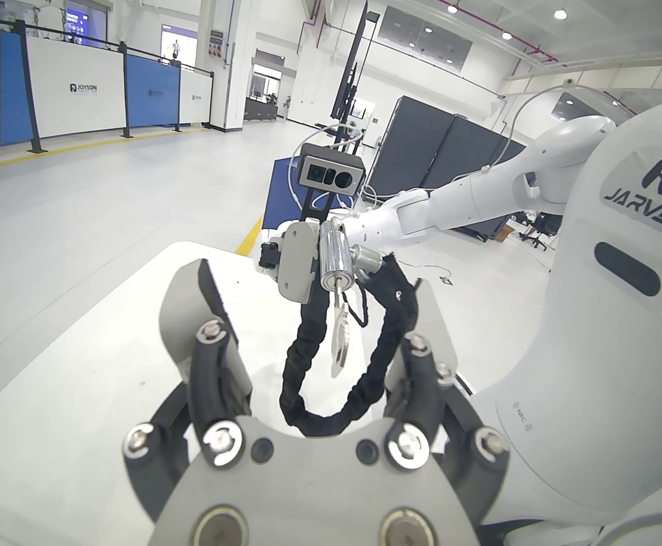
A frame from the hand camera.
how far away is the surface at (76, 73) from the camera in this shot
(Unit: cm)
about 247.4 cm
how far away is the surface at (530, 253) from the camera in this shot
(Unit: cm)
about 419.9 cm
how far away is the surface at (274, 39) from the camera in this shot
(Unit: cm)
about 573.2 cm
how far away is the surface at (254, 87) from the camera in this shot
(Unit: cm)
about 619.3 cm
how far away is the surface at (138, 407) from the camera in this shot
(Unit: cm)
about 36.8 cm
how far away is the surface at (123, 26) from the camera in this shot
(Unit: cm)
about 388.8 cm
